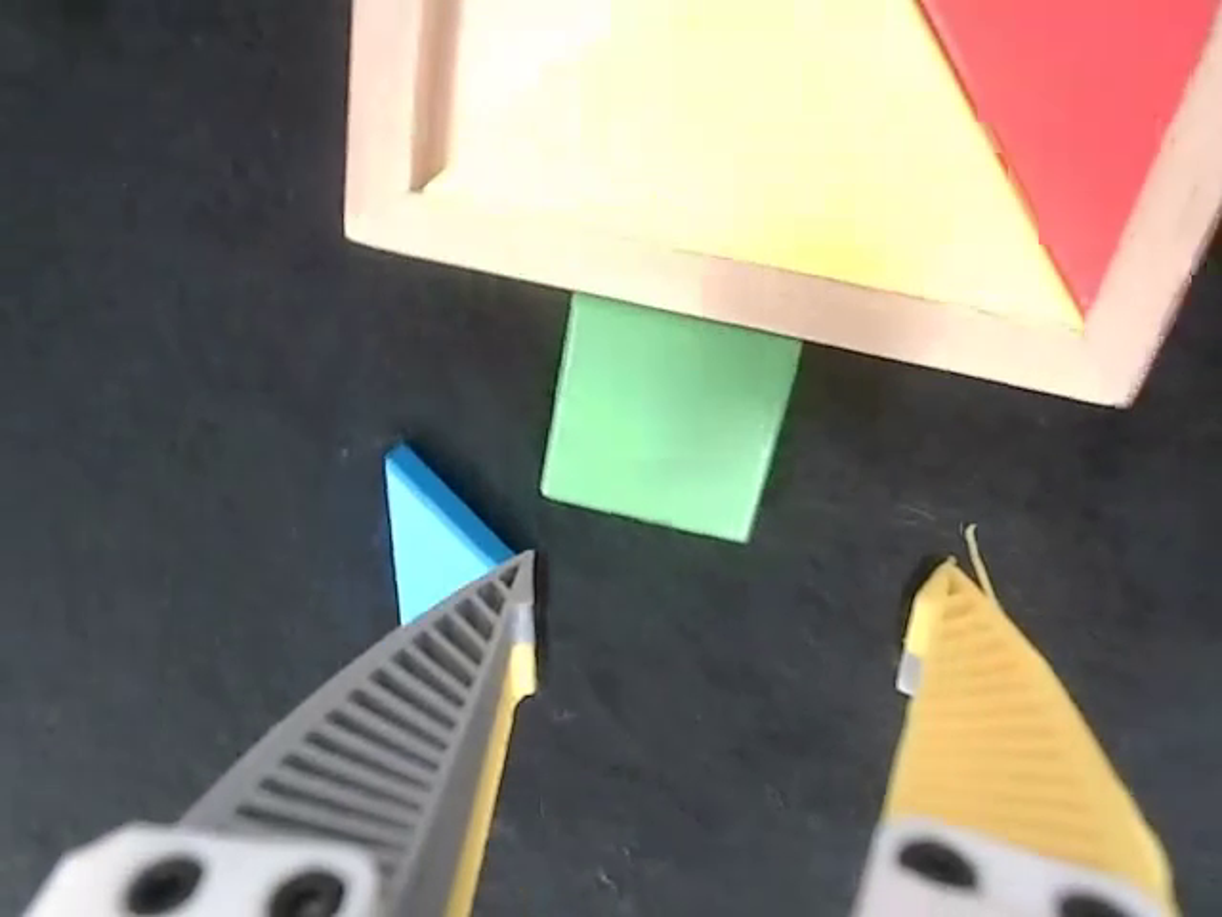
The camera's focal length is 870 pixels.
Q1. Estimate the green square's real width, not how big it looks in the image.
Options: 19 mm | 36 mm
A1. 36 mm

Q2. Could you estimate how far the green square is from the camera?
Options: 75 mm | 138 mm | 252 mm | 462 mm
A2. 138 mm

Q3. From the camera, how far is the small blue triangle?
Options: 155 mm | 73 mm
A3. 155 mm

